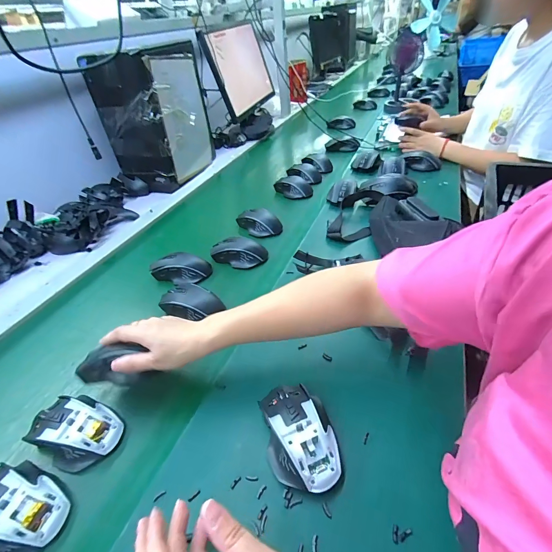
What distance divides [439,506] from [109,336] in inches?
15.67

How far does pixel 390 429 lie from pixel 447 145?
2.676ft

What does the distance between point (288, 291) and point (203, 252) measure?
42.3 cm

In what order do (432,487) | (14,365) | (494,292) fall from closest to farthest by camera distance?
(494,292) < (432,487) < (14,365)

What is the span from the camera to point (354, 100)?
1477 mm

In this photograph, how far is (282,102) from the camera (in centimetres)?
146.2

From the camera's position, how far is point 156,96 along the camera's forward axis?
2.668 feet

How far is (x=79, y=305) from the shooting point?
59.0cm

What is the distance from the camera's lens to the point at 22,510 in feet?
1.024

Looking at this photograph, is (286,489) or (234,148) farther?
(234,148)

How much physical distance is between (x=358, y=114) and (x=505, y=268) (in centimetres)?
142.2

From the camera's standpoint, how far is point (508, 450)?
211mm

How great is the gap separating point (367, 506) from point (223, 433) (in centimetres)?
16.7

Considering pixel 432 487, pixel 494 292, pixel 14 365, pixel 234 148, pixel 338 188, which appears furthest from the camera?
pixel 234 148

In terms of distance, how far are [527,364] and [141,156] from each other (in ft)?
3.184

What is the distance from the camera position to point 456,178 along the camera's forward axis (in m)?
0.799

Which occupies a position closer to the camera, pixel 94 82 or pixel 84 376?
pixel 84 376

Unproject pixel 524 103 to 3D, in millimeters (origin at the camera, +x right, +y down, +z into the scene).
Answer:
(578, -401, 740)

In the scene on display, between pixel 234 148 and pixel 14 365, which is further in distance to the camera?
pixel 234 148

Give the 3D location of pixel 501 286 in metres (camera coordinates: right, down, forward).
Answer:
(0.156, 0.007, 0.220)

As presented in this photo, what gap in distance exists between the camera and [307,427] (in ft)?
1.084

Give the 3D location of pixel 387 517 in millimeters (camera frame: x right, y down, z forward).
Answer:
(104, 227, 298)

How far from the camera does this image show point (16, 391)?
457mm
